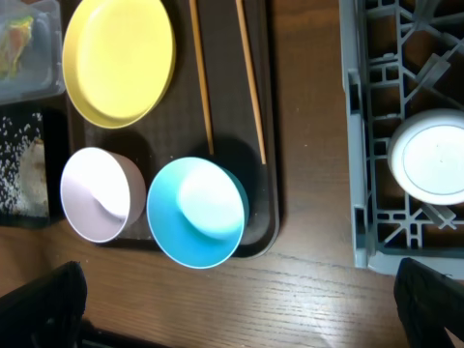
The along-axis distance from the fingertips to the thin wooden chopstick at column 254, row 106 works out to 26.8 centimetres.
The picture puts the pale yellow plate at column 119, row 38 at a depth of 41.1 centimetres.
Compared with the fingertips, the pale yellow plate at column 119, row 38 sits off to the side by 15.4 centimetres to the left.
In the tool frame, the up-or-down offset from the tool line to the pale yellow plate at column 119, row 38 is 6.2 centimetres up.
